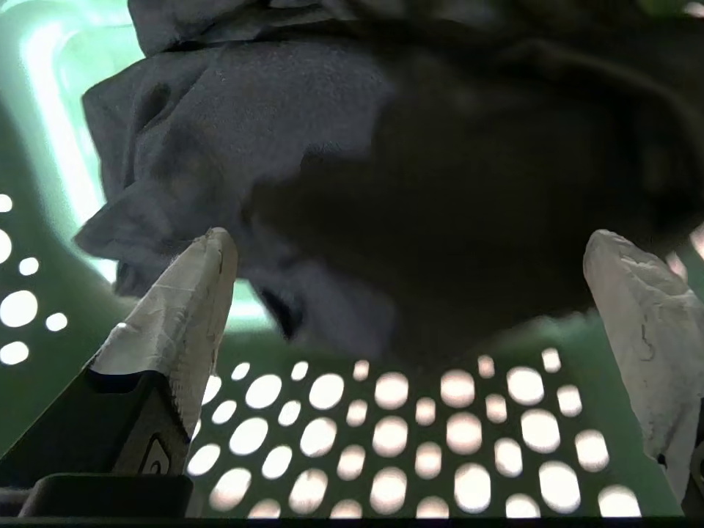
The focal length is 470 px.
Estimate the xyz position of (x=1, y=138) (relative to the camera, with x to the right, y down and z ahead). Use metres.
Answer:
(-0.197, -0.071, 0.274)

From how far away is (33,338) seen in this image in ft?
0.973

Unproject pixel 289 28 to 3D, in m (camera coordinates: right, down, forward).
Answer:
(-0.028, -0.106, 0.213)

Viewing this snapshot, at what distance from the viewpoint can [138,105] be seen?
0.770ft

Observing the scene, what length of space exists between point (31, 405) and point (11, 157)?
14.4 centimetres

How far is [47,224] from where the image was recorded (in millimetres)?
305

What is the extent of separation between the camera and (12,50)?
25.5 cm

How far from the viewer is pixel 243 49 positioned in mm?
217

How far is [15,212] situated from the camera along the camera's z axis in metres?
0.290

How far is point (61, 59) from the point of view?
0.262 meters

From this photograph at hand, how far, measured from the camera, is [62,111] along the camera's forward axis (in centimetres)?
27.9

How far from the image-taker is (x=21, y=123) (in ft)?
0.908

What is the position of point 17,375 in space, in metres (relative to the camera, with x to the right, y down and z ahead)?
(-0.195, 0.065, 0.283)
